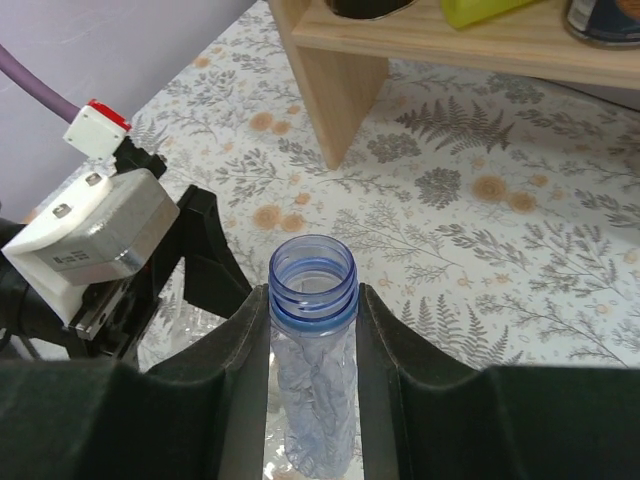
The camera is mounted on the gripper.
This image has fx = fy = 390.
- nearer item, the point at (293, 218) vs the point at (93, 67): point at (293, 218)
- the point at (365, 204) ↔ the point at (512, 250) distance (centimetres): 18.3
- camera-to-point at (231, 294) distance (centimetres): 28.1
